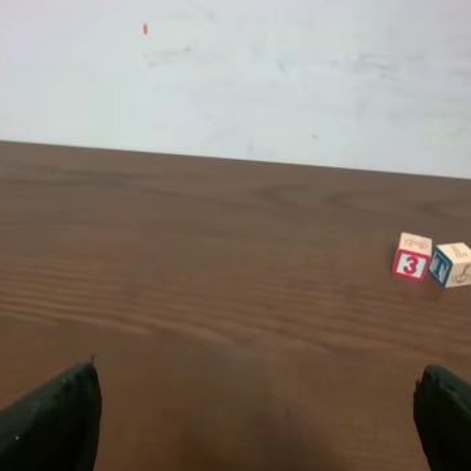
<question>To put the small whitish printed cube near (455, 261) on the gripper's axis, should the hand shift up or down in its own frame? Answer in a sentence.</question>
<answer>You'd move down.</answer>
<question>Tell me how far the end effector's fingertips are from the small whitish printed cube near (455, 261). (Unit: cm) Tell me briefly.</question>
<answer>About 32.7 cm straight-line.</answer>
